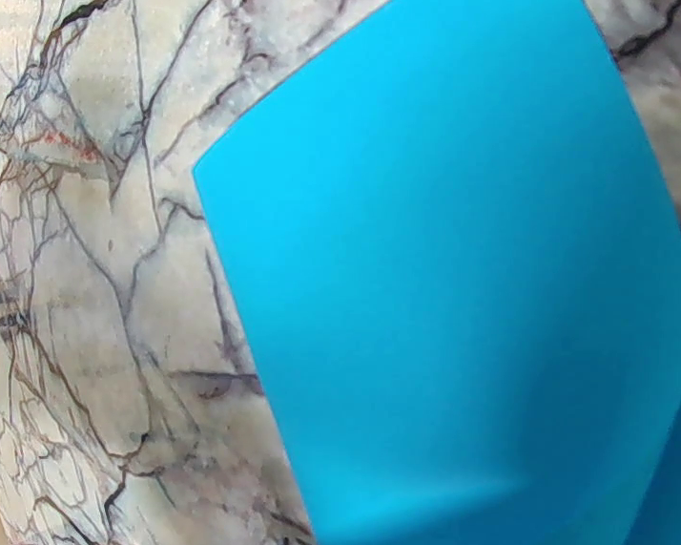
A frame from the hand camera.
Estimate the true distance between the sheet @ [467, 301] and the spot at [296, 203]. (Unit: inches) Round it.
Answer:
roughly 2in
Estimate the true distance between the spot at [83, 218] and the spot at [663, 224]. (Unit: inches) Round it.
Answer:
roughly 8in
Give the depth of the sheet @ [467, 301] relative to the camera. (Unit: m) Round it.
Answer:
roughly 0.10m
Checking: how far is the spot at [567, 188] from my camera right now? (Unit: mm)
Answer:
roughly 87mm
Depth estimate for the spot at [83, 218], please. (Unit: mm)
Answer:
roughly 230mm
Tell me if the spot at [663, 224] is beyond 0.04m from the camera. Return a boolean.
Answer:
true
